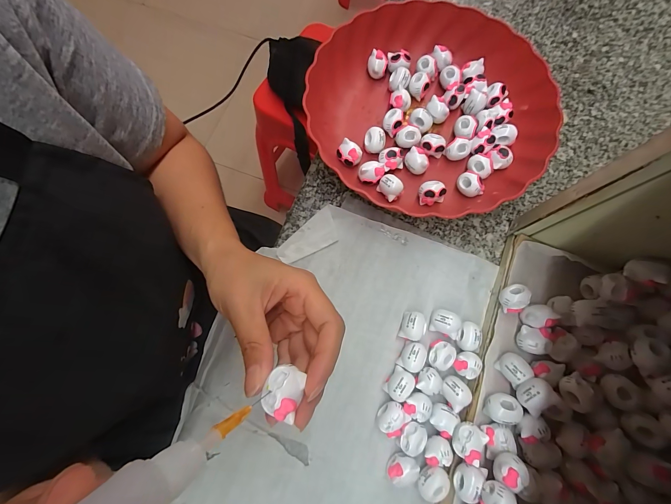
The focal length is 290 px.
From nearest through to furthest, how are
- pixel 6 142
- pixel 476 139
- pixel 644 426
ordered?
pixel 6 142 → pixel 644 426 → pixel 476 139

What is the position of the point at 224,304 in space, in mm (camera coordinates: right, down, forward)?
(-66, 31, 176)

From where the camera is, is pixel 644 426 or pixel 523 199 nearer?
pixel 644 426

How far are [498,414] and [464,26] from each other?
1.258ft

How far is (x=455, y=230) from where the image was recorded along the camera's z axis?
0.302m

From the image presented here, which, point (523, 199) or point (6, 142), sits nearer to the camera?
point (6, 142)

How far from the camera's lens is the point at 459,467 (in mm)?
224

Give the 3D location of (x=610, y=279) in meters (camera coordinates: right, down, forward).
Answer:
(0.220, 0.022, 0.235)

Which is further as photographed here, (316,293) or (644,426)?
(644,426)

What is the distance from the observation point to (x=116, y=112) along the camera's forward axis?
0.216 m

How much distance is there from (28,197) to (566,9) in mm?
589

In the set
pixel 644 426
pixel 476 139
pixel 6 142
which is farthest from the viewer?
pixel 476 139

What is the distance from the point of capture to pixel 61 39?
0.171 meters

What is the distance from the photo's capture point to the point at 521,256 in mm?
276

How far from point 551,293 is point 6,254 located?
387 millimetres

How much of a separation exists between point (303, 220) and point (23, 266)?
8.00 inches

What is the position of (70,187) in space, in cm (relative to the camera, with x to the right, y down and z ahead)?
(-15.5, -3.8, 17.3)

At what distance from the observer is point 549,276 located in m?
0.272

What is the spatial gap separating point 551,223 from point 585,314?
0.076 m

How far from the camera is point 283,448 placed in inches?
9.81

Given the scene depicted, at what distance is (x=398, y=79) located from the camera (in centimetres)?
32.3

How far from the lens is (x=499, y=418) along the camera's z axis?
22.6 cm

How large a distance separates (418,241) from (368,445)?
18.6 cm
